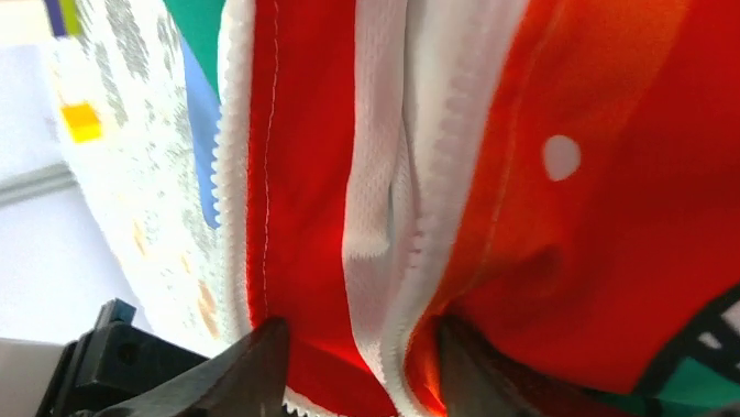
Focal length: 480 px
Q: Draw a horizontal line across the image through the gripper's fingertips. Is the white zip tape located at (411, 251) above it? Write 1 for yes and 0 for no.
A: 1
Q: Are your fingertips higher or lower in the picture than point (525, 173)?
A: Lower
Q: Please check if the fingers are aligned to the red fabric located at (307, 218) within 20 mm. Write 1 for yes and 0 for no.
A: 0
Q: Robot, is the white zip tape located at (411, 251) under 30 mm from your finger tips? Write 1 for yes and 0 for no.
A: 0
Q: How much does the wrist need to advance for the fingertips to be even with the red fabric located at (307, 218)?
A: About 8 mm
